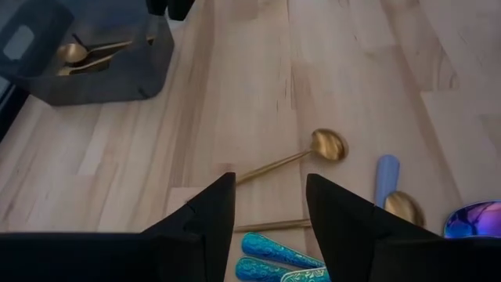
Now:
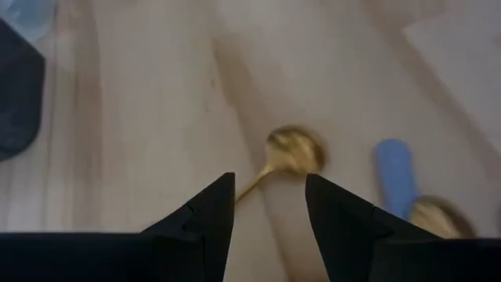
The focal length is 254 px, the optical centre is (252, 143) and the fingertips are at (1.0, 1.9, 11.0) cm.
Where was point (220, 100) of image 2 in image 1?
[287, 103]
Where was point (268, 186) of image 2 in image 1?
[305, 161]
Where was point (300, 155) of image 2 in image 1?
[330, 148]
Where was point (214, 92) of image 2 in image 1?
[285, 98]
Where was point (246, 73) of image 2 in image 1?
[310, 91]
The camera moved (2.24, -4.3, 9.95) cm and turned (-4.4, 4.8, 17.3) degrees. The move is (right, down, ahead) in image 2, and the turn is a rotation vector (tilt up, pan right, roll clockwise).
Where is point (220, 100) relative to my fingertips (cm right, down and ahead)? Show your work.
Same point in image 1: (287, 103)
Lens distortion: small
Without the rotation = (287, 103) rotated by (4.4, -4.8, -17.3) degrees = (250, 78)
Parallax in x = 250 - 220 = 30 px
Pixels from centre = 250 - 252 = -2 px
Depth = (focal length × move right - pixels from centre × move ahead) / parallax = (254 × 2.24 - (-2) × 9.95) / 30 = (568.96 - (-19.9)) / 30 = 588.86 / 30 = 19.6 cm
Right of the camera = (x - centre x) × depth / focal length = (220 - 252) × 19.6 / 254 = -2.5 cm
Down from the camera = (y - centre y) × depth / focal length = (100 - 143) × 19.6 / 254 = -3.3 cm
Offset = (right, down, depth) - fingertips = (-2.5, -3.3, 19.6) - (1.0, 1.9, 11.0) = (-3.5, -5.2, 8.6) cm
Would the fingertips close on that exact spot? no
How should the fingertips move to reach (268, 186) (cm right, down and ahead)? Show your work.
Same point in image 1: (305, 161)
Lens distortion: small
Without the rotation = (305, 161) rotated by (4.4, -4.8, -17.3) degrees = (283, 128)
Parallax in y = 128 - 186 = -58 px
Pixels from centre = 128 - 143 = -15 px
Depth = (focal length × move down - pixels from centre × move ahead) / parallax = (254 × (-4.3) - (-15) × 9.95) / (-58) = (-1092.2 - (-149.25)) / (-58) = -942.95 / (-58) = 16.3 cm
Right of the camera = (x - centre x) × depth / focal length = (268 - 252) × 16.3 / 254 = 1.0 cm
Down from the camera = (y - centre y) × depth / focal length = (186 - 143) × 16.3 / 254 = 2.8 cm
Offset = (right, down, depth) - fingertips = (1.0, 2.8, 16.3) - (1.0, 1.9, 11.0) = (0.0, 0.9, 5.3) cm
Would the fingertips close on that exact spot? no
